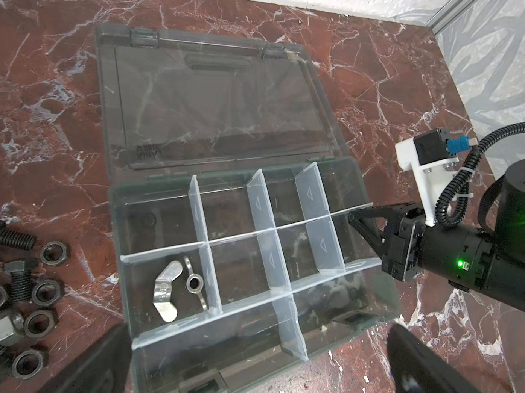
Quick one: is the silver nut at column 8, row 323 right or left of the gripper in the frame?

left

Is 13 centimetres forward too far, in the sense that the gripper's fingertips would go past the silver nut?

Yes

